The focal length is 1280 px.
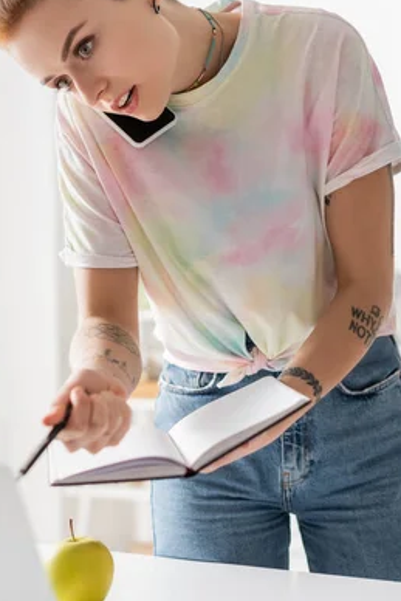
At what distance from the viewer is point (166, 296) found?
172cm

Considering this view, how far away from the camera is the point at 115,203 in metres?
1.71

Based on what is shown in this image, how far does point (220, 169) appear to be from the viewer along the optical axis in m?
1.64

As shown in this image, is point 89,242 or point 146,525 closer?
point 89,242

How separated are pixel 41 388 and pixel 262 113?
212 centimetres

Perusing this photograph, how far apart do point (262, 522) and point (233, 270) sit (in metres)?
0.33

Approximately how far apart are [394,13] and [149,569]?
2.24m

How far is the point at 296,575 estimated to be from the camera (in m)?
1.43

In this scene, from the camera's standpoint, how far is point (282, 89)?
162cm

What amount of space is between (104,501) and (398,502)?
214cm

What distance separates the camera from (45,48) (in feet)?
4.67

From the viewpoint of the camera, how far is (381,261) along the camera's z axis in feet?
5.27

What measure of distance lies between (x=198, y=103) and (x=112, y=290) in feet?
0.96

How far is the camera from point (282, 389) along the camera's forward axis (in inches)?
52.7

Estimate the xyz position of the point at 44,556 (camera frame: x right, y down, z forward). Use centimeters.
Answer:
(-19, 31, 153)

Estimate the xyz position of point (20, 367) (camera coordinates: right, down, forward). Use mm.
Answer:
(-516, 194, 3674)

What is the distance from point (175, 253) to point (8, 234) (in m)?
2.08

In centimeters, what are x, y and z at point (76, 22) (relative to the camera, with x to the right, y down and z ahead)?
(-14, -31, 142)

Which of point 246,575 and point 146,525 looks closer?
point 246,575

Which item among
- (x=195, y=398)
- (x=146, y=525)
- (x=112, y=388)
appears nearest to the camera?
(x=112, y=388)

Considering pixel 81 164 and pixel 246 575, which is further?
pixel 81 164

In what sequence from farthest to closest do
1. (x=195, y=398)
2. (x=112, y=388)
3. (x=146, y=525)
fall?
(x=146, y=525) > (x=195, y=398) > (x=112, y=388)

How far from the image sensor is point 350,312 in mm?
1569
